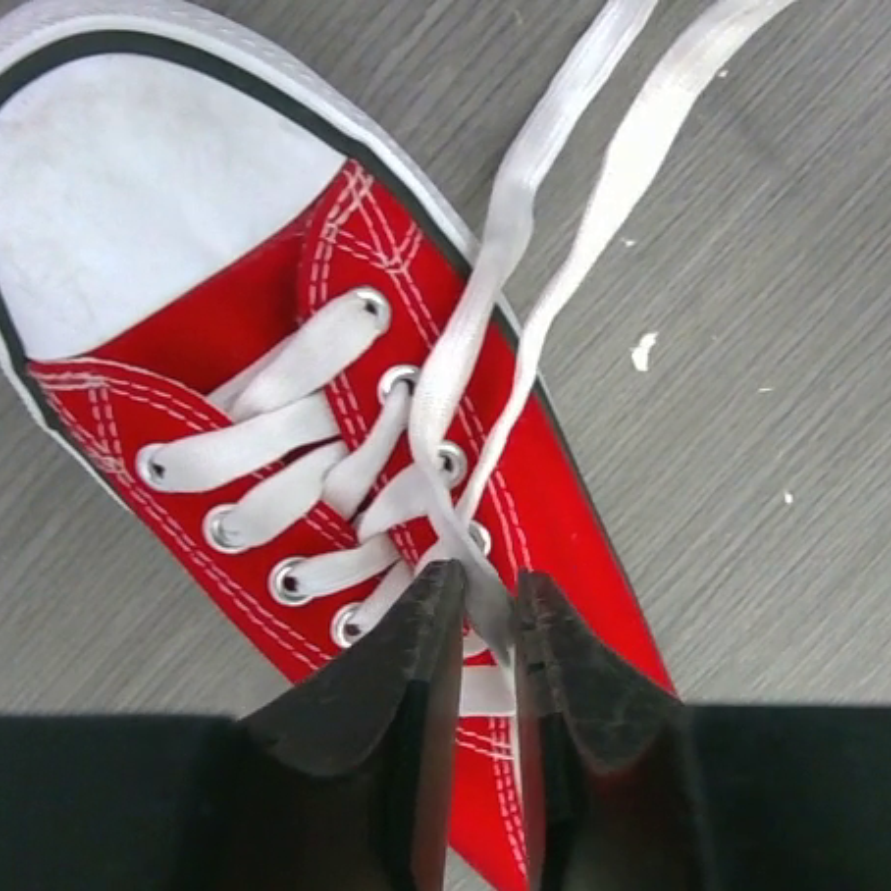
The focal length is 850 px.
The gap between the jaw tips and the red shoe at (x=212, y=244) is about 0.074 m.
